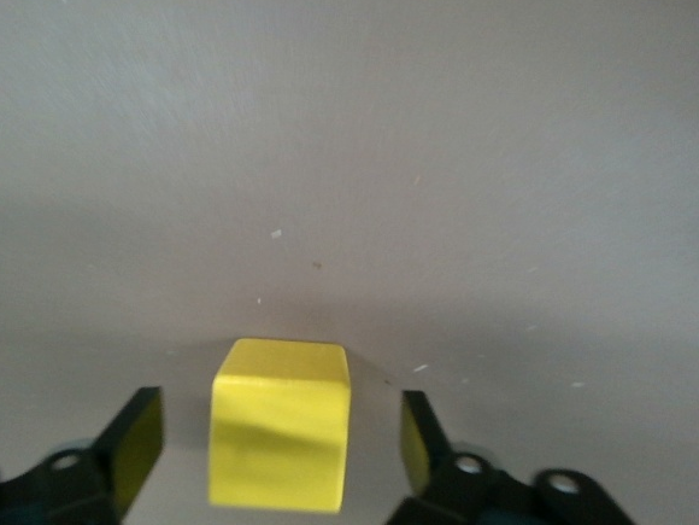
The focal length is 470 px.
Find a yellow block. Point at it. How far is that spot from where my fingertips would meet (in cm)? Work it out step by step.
Where the fingertips would meet: at (285, 407), depth ≈ 16.4 cm
Yellow block: at (281, 438), depth ≈ 16.0 cm
Ahead = object depth - fingertip depth = 16.0 - 16.4 = -0.4 cm
Right of the fingertips ≈ -0.1 cm
Down from the fingertips ≈ 1.0 cm
Total distance = sqrt(ahead^2 + right^2 + down^2) = sqrt((-0.4)^2 + (-0.1)^2 + 1.0^2) = 1.1 cm
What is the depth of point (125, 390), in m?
0.21
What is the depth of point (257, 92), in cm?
20.0
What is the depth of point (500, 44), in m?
0.20
